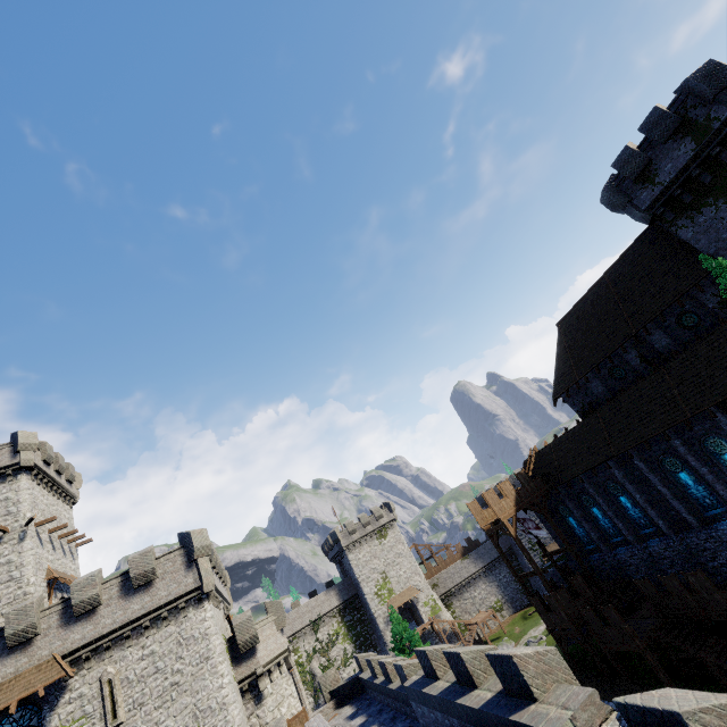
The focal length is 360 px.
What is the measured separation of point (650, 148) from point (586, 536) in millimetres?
29424

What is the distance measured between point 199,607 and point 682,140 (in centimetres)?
4043

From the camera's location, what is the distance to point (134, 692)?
66.4 ft

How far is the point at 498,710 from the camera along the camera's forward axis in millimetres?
9078

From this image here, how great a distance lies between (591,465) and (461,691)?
895 inches

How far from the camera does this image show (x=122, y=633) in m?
21.3

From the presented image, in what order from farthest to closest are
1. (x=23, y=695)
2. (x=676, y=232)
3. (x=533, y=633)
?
1. (x=533, y=633)
2. (x=676, y=232)
3. (x=23, y=695)

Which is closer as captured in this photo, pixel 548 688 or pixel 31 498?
pixel 548 688

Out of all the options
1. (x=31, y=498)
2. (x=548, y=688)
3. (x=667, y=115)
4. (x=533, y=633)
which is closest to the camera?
(x=548, y=688)

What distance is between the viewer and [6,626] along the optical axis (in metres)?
20.0

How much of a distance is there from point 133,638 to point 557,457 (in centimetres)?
3358

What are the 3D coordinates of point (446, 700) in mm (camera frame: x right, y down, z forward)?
(2611, 10532, 11367)

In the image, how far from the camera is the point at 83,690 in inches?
782

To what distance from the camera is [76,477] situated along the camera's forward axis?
39.2 meters

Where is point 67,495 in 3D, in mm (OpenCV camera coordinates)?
(-29637, 13254, 36406)

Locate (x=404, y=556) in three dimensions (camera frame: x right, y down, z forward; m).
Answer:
(6.59, 30.62, 57.81)

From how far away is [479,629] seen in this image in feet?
182

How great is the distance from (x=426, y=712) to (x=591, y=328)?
28.3m

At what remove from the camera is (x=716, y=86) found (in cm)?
1911

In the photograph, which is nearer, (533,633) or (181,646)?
(181,646)

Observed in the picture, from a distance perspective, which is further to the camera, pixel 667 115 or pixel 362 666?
pixel 362 666

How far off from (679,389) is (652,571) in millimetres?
13914

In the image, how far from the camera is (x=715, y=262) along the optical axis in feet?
55.2
